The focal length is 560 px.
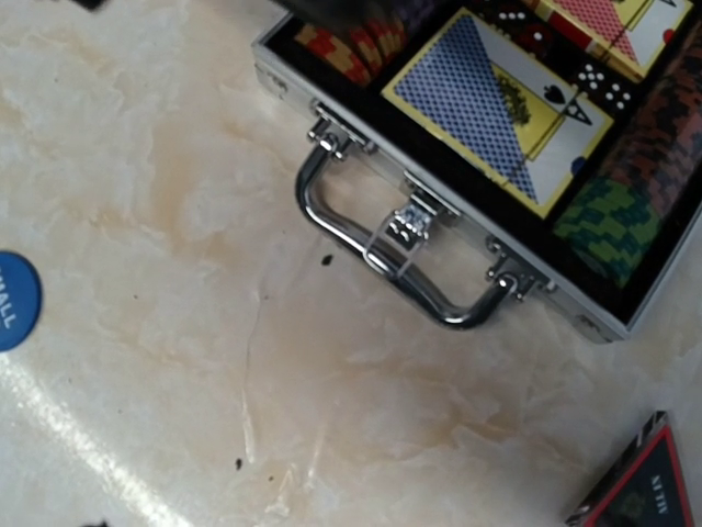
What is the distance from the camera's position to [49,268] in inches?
9.63

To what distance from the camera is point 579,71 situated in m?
0.254

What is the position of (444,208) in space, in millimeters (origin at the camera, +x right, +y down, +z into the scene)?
(41, -23, 227)

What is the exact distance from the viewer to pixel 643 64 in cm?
24.7

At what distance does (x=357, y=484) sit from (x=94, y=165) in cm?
19.2

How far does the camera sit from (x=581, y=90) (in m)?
0.251

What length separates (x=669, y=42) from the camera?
0.822 ft

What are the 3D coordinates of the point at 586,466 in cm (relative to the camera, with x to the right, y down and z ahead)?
(10.9, 9.2, 23.5)

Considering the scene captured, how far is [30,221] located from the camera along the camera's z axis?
0.249m

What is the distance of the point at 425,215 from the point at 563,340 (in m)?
0.088

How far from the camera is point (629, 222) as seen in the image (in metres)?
0.211

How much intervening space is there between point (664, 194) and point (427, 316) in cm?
11.4

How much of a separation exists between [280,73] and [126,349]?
0.458ft

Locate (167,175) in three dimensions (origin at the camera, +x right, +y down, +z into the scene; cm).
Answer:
(-8.4, -4.2, 25.5)

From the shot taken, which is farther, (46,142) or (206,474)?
(46,142)

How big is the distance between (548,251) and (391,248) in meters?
0.065

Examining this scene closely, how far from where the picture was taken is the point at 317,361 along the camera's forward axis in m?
0.241

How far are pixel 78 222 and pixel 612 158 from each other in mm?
246

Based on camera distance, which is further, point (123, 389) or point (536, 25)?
point (536, 25)

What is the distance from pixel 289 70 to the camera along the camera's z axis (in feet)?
0.761

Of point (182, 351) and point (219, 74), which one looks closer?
point (182, 351)
